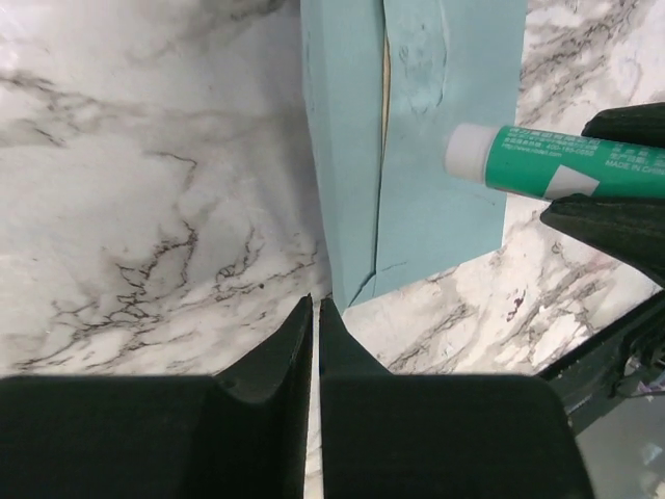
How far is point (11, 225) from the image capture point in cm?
12.9

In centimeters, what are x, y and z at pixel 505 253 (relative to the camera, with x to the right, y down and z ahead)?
(10.9, -0.1, 26.1)

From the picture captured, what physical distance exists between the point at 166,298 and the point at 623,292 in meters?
0.393

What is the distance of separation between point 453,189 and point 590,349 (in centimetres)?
27.7

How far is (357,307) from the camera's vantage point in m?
0.216

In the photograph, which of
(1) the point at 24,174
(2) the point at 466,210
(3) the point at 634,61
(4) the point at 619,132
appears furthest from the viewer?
(3) the point at 634,61

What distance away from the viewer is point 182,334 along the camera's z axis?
6.78 inches

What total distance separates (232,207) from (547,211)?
112mm

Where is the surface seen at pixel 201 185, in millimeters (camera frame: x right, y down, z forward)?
(-51, -26, 153)

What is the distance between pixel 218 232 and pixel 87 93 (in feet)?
0.209

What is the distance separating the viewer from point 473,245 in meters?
0.240

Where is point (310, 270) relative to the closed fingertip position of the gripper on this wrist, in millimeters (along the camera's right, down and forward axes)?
(-5, -11, 43)

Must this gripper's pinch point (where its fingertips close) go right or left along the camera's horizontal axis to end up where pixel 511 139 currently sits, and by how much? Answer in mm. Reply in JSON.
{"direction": "right", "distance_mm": 57}

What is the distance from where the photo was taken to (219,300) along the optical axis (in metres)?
0.175

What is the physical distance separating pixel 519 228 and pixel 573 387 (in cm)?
22.9

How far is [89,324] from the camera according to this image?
15.3 centimetres

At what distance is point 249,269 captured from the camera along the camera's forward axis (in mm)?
177

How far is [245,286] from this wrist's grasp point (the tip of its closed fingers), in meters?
0.044

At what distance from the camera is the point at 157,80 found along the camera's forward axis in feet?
0.437

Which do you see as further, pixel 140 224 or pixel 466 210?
pixel 466 210

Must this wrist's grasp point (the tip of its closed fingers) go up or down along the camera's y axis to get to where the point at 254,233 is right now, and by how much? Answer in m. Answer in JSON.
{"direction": "up", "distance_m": 0.028}

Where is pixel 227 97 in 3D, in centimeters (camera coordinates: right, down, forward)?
(-3.9, -5.6, 14.5)

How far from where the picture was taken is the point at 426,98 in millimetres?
185

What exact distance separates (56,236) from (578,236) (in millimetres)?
162

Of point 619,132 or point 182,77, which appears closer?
point 619,132

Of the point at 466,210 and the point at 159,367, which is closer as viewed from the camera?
the point at 159,367

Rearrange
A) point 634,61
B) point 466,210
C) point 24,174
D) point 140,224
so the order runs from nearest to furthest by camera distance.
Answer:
point 24,174
point 140,224
point 466,210
point 634,61
